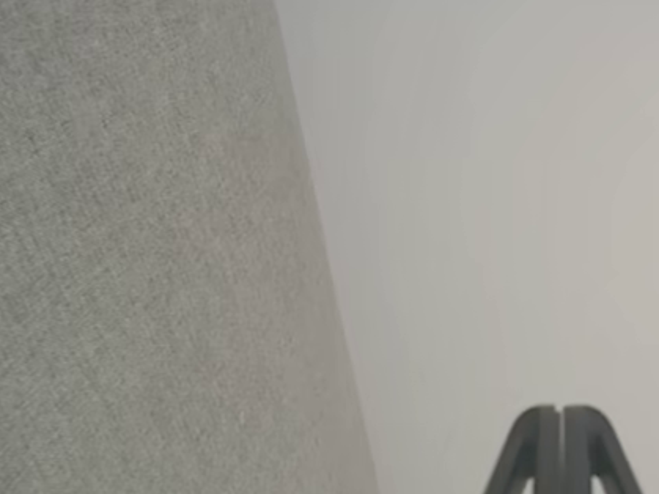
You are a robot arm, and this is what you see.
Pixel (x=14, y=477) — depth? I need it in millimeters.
212
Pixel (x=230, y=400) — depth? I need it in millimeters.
316
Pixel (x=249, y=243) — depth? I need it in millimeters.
343
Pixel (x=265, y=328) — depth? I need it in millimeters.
355
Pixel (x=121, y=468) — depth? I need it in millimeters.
250
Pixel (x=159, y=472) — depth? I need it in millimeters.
266
